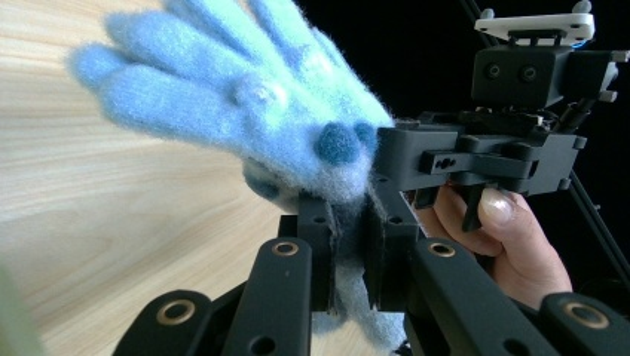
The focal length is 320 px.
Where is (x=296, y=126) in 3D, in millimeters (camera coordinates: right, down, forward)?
(-5, -14, 85)

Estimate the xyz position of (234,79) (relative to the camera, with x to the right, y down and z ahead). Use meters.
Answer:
(-0.020, -0.025, 0.081)

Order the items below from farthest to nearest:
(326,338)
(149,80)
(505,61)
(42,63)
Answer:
1. (326,338)
2. (42,63)
3. (505,61)
4. (149,80)

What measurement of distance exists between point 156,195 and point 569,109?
0.260 metres

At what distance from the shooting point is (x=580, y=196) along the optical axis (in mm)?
1045

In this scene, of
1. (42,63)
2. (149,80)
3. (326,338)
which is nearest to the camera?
(149,80)

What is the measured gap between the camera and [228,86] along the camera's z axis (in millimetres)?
81

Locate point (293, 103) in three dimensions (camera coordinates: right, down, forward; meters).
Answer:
(-0.006, -0.020, 0.085)

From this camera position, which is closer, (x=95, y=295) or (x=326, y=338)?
(x=95, y=295)

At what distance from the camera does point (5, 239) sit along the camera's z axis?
0.484 feet

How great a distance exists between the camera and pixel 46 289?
0.495ft

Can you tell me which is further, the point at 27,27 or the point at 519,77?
the point at 27,27

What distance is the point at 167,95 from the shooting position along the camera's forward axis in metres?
0.076

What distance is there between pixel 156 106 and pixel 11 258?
0.136 meters

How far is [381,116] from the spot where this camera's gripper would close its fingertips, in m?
0.039

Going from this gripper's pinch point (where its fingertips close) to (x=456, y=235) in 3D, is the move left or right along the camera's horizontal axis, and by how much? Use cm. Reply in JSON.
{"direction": "right", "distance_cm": 7.2}

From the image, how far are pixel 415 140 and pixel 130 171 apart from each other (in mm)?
184

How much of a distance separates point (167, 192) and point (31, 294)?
9.5 centimetres

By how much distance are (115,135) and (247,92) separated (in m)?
0.177

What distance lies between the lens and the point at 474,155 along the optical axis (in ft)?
0.431

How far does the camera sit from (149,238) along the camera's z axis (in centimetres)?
20.1

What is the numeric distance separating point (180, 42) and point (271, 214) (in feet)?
0.776

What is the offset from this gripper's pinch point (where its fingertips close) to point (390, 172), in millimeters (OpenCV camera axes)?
(19, -10, 9)

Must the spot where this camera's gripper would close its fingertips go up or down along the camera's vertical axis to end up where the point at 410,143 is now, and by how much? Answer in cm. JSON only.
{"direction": "up", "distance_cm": 2.1}

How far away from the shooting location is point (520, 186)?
0.446 feet

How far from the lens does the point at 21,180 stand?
162 mm

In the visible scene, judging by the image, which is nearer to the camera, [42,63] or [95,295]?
[95,295]
